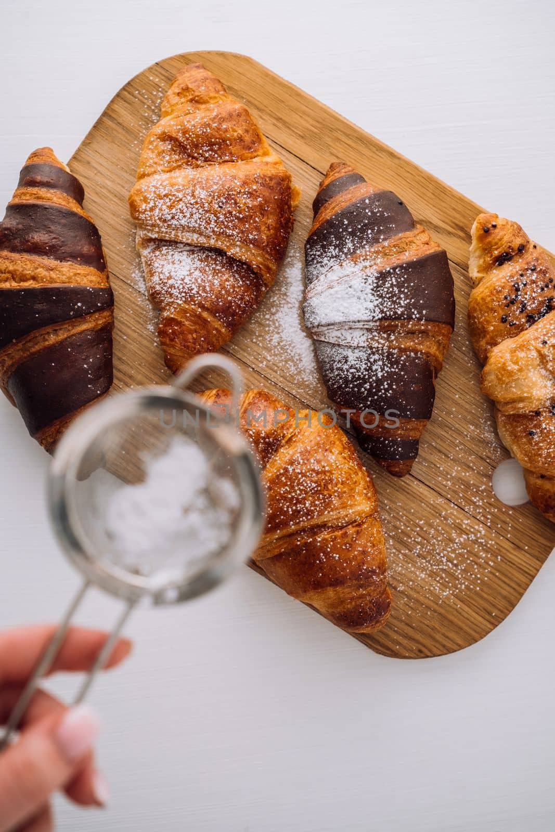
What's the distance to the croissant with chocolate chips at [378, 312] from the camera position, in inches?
Its depth is about 15.6 in.
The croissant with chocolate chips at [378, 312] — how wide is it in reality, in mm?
Somewhere near 69 mm.
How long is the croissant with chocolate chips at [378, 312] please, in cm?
14.5 cm, roughly.
